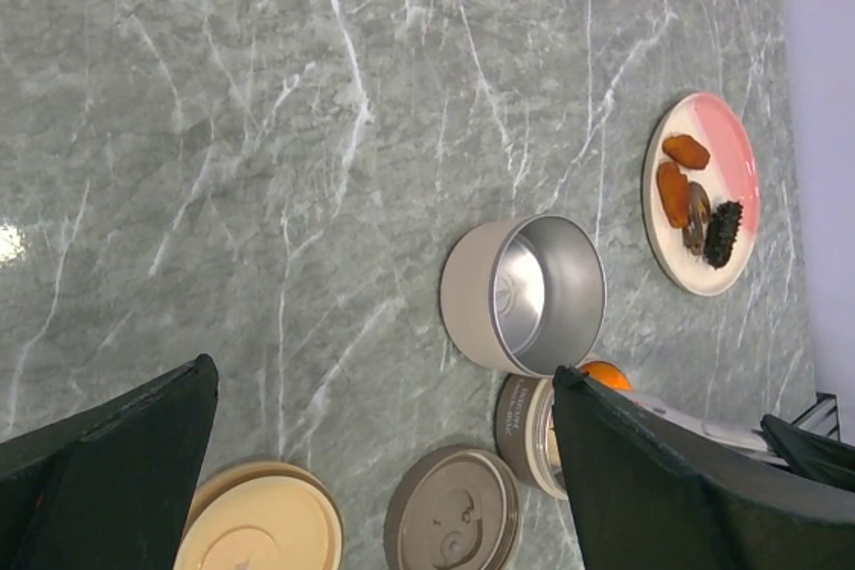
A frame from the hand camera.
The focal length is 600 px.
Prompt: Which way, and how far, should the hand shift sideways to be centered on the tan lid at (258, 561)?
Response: left 8.3 centimeters

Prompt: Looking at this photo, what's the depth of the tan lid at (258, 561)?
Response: 35.6 centimeters

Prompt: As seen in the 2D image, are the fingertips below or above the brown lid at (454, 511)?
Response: above

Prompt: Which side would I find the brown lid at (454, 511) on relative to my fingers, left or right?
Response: right

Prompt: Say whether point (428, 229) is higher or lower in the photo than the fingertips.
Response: higher

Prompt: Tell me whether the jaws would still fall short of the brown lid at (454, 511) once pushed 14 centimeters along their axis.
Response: no

